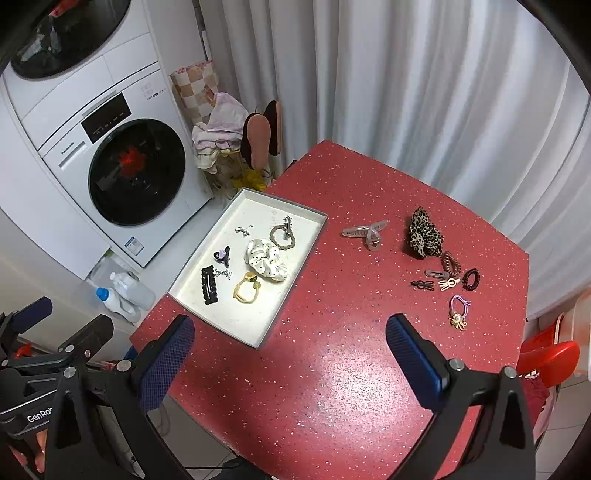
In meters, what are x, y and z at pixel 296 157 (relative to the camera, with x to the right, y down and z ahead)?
(0.031, -0.469, 1.055)

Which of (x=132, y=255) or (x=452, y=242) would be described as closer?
(x=452, y=242)

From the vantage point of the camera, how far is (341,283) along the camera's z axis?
0.411m

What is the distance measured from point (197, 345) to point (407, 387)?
379 mm

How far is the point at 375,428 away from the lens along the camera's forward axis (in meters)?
0.270

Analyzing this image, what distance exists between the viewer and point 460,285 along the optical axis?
1.250 ft

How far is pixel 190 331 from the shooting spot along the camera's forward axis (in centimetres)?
10.5

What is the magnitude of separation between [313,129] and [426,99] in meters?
0.523

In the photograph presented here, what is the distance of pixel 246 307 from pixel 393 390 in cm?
29.9

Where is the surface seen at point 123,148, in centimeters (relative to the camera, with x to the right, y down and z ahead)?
(-65.4, -41.1, 64.6)

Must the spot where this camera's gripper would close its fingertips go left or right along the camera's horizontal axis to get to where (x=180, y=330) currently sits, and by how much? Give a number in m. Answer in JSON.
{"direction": "left", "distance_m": 0.053}

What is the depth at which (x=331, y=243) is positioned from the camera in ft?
1.494

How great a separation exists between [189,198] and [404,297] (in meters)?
1.122

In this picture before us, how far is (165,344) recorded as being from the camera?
0.081 meters

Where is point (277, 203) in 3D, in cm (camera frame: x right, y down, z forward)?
(-2.7, -10.7, 49.1)

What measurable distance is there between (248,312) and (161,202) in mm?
872

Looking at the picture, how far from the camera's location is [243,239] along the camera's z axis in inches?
18.42

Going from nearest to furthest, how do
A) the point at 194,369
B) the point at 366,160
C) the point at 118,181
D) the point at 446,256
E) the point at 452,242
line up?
the point at 194,369 → the point at 446,256 → the point at 452,242 → the point at 366,160 → the point at 118,181

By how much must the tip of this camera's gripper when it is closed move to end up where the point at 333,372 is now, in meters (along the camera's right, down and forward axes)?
(0.071, 0.159, 0.201)

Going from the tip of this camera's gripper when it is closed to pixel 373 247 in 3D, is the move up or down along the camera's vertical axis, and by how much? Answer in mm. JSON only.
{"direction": "up", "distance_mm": 47}

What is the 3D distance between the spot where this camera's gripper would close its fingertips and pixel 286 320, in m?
0.266

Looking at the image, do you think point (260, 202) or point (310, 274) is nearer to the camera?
point (310, 274)

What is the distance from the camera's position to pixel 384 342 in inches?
13.66

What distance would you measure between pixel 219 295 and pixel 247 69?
3.130ft

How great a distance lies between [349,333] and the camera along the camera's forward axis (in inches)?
14.26

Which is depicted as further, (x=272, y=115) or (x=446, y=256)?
(x=272, y=115)

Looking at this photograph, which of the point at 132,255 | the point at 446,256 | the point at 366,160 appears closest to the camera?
the point at 446,256
